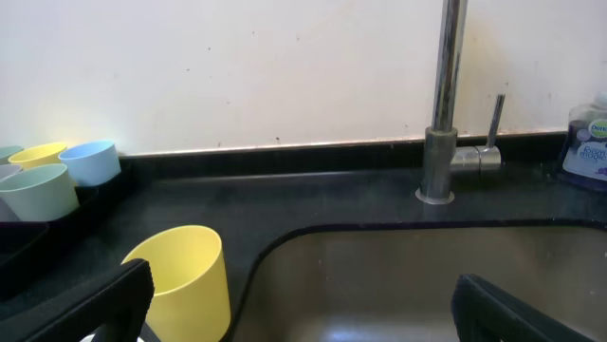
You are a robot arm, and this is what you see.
- fingertips to the yellow cup at (188, 313) along approach axis: 75 millimetres
- fingertip-to-faucet lateral offset: Right 170 millimetres
- the faucet approach-axis distance ahead of gripper: 270 millimetres
- sideways alignment to the yellow cup at (188, 313): Left 82 millimetres
